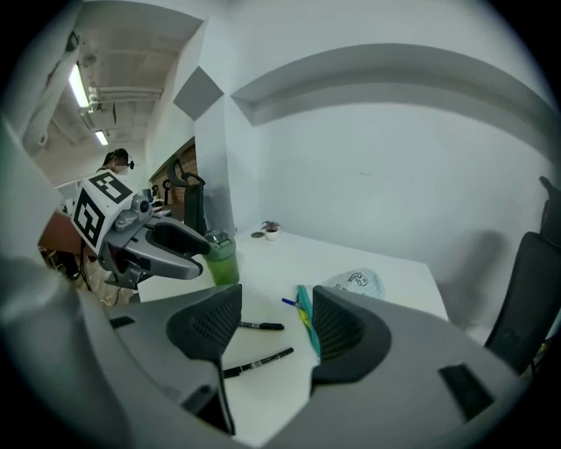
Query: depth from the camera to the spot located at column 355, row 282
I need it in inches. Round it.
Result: about 10 inches
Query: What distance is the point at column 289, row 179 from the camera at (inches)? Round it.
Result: about 26 inches
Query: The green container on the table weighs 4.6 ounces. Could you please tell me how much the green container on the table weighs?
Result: The green container weighs 4.6 ounces.
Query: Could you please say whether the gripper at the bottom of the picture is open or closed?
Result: The gripper is open, with a gap between its two jaws.
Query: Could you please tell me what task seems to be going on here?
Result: It looks like a gripper is being used to pick up or tidy items on a white table.
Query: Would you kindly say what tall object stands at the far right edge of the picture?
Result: It appears to be a black office chair.
